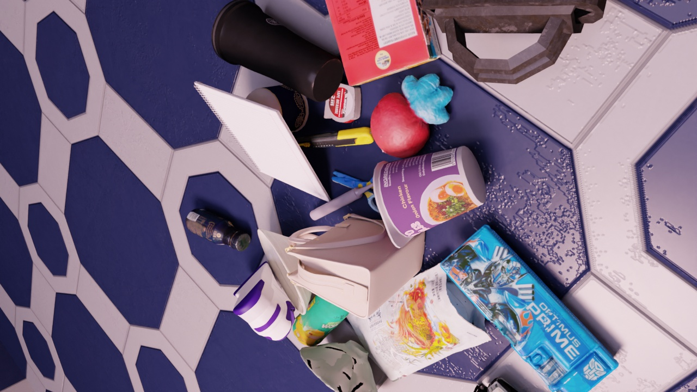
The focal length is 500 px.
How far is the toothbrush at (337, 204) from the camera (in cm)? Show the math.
Opposite edges: (310, 217), (372, 184)
Real size across the view ≈ 11.7 cm
Size in pixels = √((372 - 310)² + (217 - 184)²) = 70 px
Distance = focal length × real size / size in pixels = 500 × 11.7 / 70 = 83.6 cm
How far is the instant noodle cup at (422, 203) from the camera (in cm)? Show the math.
Opposite edges: (378, 210), (481, 170)
Real size across the view ≈ 15.3 cm
Size in pixels = √((481 - 378)² + (210 - 170)²) = 110 px
Distance = focal length × real size / size in pixels = 500 × 15.3 / 110 = 69.5 cm
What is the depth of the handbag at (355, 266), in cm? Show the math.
Opposite edges: (285, 249), (424, 249)
Real size across the view ≈ 21.3 cm
Size in pixels = 424 - 285 = 139 px
Distance = focal length × real size / size in pixels = 500 × 21.3 / 139 = 76.6 cm
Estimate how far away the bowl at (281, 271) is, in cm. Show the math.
Opposite edges: (267, 230), (304, 314)
Real size across the view ≈ 16.7 cm
Size in pixels = √((304 - 267)² + (314 - 230)²) = 92 px
Distance = focal length × real size / size in pixels = 500 × 16.7 / 92 = 90.8 cm
